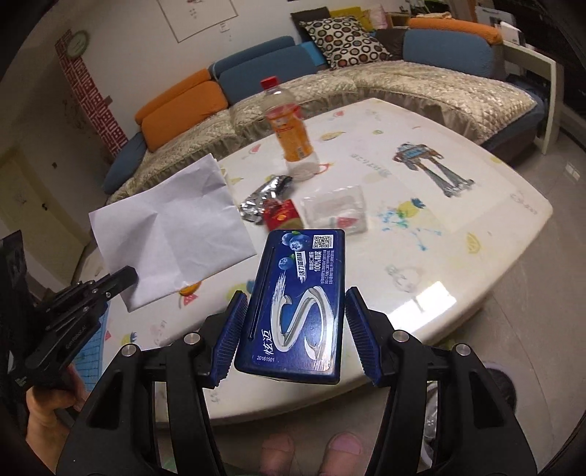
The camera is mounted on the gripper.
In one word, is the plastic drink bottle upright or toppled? Upright
Would the blue box near (297, 304) go between two walls 4 in apart? Yes or no? yes
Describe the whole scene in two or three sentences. A black gripper holds a dark blue package in front of a white table decorated with colourful stickers and marks, while another black gripper on the left holds a sheet of white paper. A drink bottle and a few small packets sit on the table. Behind it is a long sofa with shiny gold covers and orange and blue cushions.
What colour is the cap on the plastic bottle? Red
